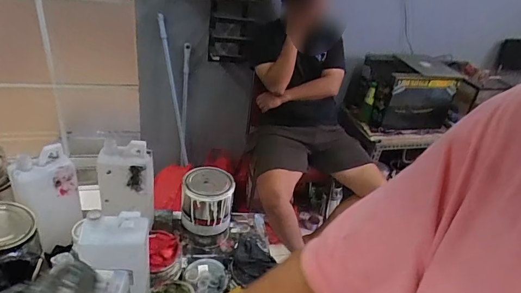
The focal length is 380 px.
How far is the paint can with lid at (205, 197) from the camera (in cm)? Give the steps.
Opposite edges: (208, 166), (208, 236)
Actual size ≈ 14.9 cm
Size in pixels = 236 - 166 = 70 px
Depth = focal length · actual size / size in pixels = 380 · 14.9 / 70 = 80.9 cm
